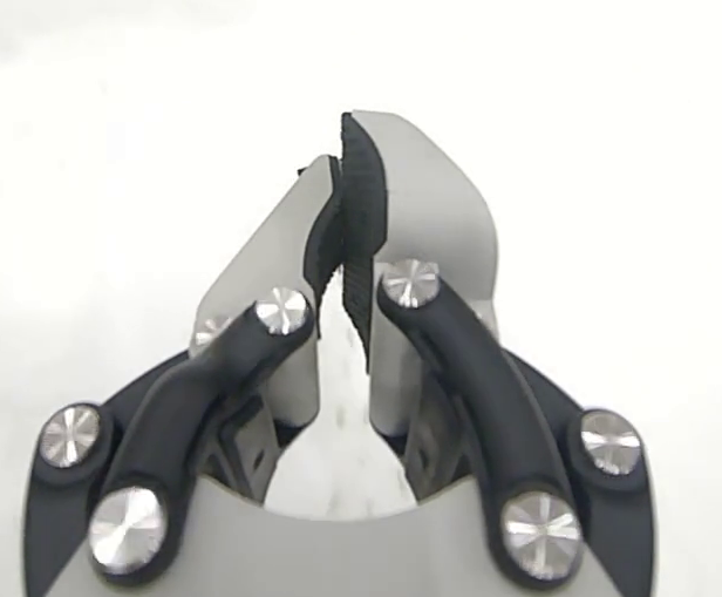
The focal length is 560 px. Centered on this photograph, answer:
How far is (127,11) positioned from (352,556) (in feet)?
0.99

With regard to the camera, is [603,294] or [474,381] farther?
[603,294]

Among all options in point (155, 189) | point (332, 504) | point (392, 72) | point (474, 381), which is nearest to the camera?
point (474, 381)

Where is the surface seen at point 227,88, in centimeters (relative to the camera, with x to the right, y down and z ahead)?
(-6.5, -10.4, 26.7)

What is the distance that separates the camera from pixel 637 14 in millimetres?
304

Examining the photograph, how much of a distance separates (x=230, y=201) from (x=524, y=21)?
0.631 feet

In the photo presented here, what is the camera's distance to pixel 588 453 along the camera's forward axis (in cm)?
7.6

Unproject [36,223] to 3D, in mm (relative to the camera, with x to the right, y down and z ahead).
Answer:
(-144, -31, 242)

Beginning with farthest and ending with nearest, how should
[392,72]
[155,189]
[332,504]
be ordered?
[392,72] > [155,189] > [332,504]

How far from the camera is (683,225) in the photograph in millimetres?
272

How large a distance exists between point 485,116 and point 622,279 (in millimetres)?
98

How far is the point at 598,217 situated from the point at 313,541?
242 millimetres

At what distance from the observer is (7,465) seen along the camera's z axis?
0.724 feet

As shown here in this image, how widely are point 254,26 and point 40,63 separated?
0.12m

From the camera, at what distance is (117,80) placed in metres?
0.26

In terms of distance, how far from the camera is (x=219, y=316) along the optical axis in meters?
0.09

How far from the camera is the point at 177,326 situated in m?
0.24

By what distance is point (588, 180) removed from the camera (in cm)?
27.3

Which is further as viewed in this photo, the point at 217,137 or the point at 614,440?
the point at 217,137

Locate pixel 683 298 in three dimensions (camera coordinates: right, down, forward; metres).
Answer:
(0.144, -0.001, 0.264)

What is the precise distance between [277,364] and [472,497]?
3.0 cm

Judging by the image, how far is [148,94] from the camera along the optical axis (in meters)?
0.26
